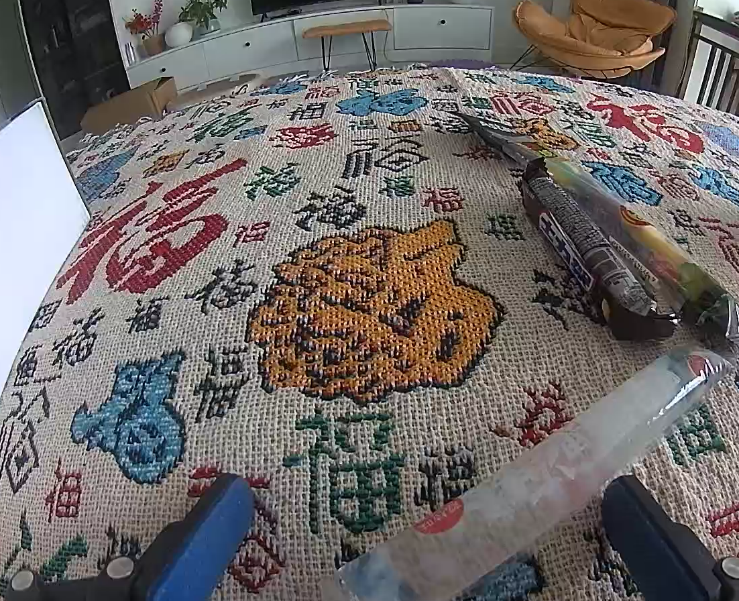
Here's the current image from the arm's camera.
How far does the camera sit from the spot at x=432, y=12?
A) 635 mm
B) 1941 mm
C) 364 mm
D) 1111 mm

B

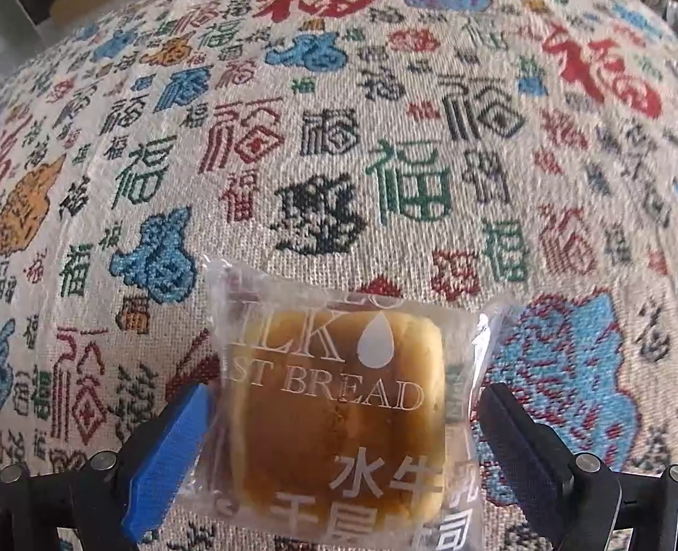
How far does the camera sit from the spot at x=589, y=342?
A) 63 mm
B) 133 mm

B

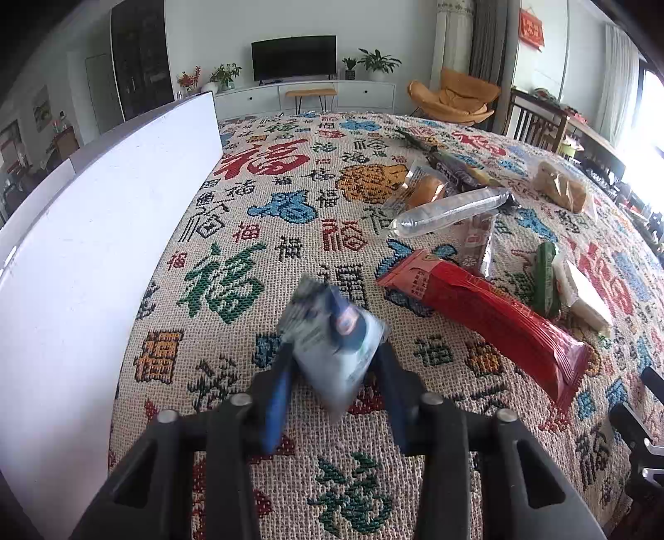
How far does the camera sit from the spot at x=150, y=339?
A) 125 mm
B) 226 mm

A

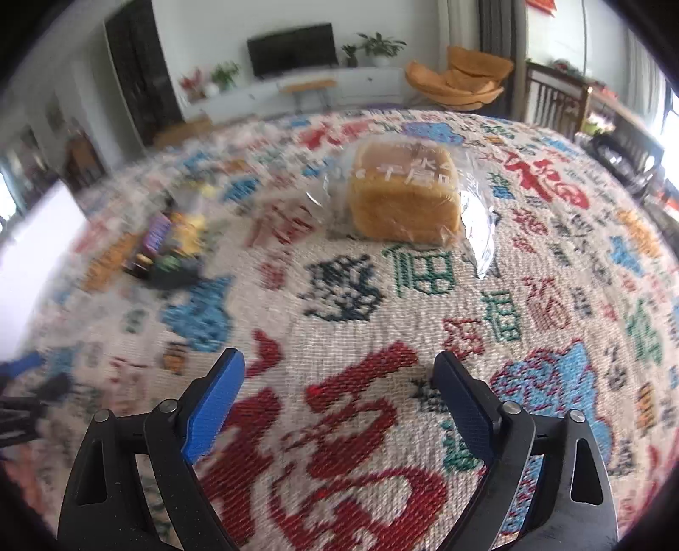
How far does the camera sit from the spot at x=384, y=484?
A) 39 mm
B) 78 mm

B

